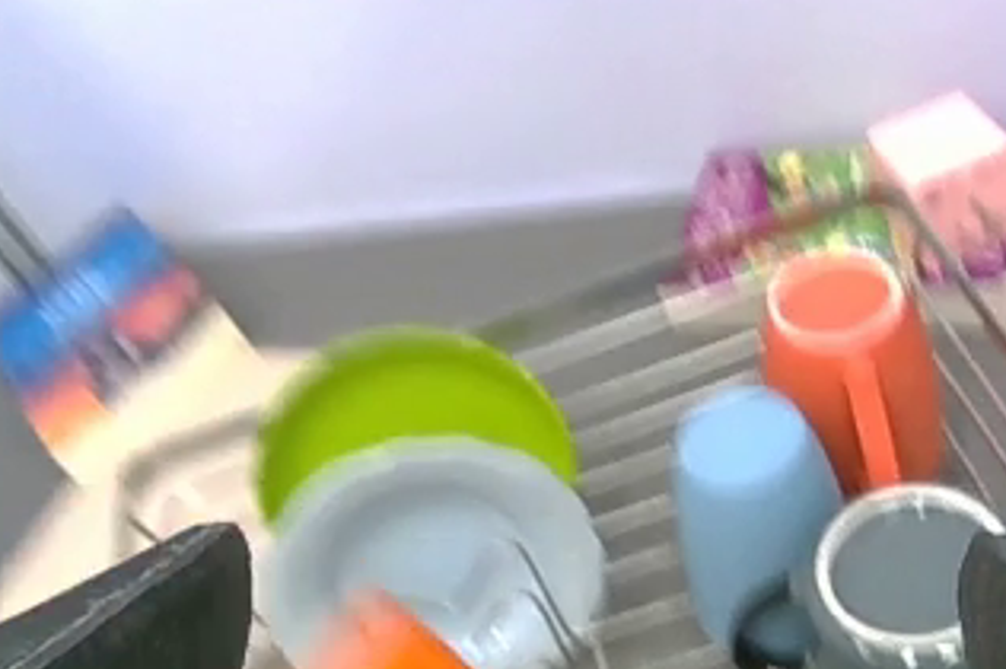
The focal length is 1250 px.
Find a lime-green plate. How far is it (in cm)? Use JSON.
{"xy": [405, 380], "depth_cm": 57.1}
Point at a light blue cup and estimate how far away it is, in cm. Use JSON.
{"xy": [752, 476], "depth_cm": 47.4}
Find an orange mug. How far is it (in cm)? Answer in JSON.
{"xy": [845, 329], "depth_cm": 51.4}
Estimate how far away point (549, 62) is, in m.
0.769
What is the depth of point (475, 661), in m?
0.561
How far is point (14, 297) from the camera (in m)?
0.939
